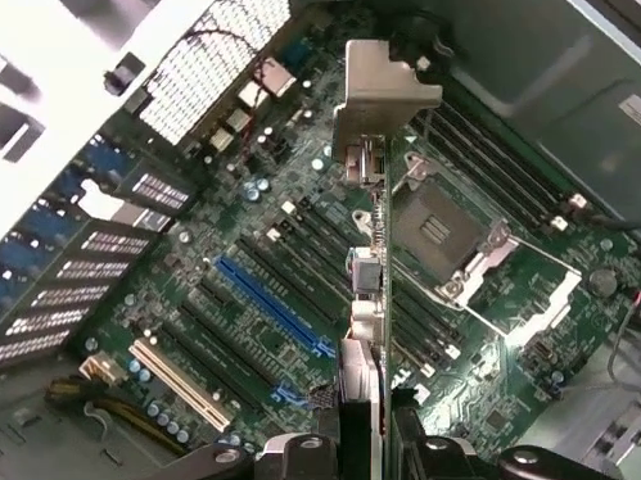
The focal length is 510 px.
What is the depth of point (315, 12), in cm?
33.7
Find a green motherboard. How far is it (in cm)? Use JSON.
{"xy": [235, 317], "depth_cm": 35.6}
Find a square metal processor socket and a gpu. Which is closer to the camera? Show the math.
Square metal processor socket: at (454, 245), depth ≈ 35.6 cm
Gpu: at (369, 330), depth ≈ 15.6 cm
Comparison: 15.6 < 35.6
Closer to the camera: gpu
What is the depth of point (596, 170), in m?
0.328
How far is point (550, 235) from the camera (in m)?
0.355
